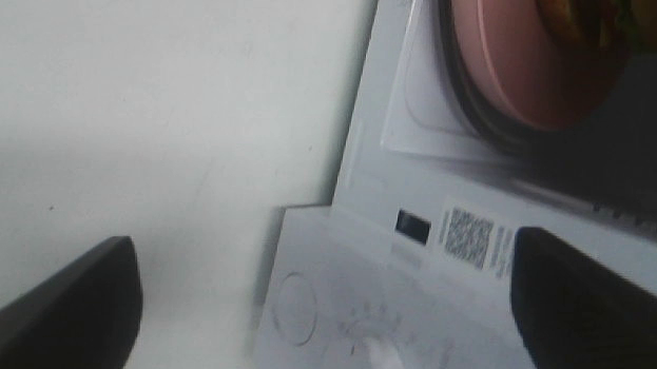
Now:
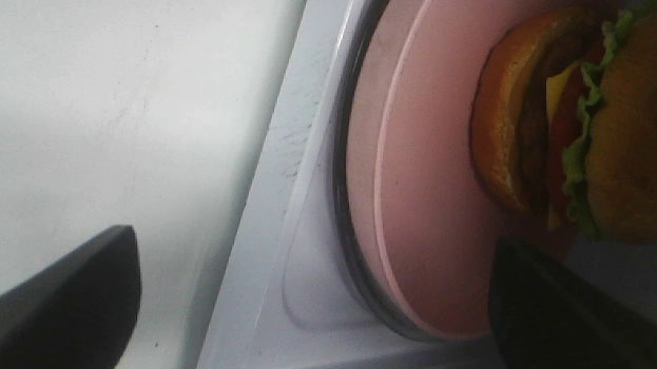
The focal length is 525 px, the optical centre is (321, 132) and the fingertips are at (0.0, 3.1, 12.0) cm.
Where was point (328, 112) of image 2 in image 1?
out of view
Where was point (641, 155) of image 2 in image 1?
out of view
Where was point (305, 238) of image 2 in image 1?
[418, 56]
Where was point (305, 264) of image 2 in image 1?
[419, 75]
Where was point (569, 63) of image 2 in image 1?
out of view
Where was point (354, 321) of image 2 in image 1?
[451, 130]
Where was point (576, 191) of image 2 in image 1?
[621, 1]
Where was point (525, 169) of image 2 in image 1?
out of view
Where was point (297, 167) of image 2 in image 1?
out of view
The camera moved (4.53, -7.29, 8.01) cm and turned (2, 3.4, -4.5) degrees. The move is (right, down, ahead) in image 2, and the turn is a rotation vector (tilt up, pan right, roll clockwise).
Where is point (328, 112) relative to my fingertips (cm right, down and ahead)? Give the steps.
In image 1: out of view, so can't triangulate
Depth by eye ≈ 20.2 cm
Right of the camera = (x - centre x) · depth / focal length = (328 - 321) · 20.2 / 525 = 0.3 cm
Down from the camera = (y - centre y) · depth / focal length = (112 - 132) · 20.2 / 525 = -0.8 cm
Offset = (right, down, depth) - fingertips = (0.3, -0.8, 20.2) - (0.0, 3.1, 12.0) = (0.3, -3.9, 8.2) cm
Between the fingers? no
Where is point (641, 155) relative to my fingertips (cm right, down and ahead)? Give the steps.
In image 1: out of view, so can't triangulate
Depth by eye ≈ 19.3 cm
Right of the camera ≈ 11.6 cm
Down from the camera ≈ 0.8 cm
Offset = (right, down, depth) - fingertips = (11.6, 0.8, 19.3) - (0.0, 3.1, 12.0) = (11.6, -2.3, 7.3) cm
Between the fingers? no
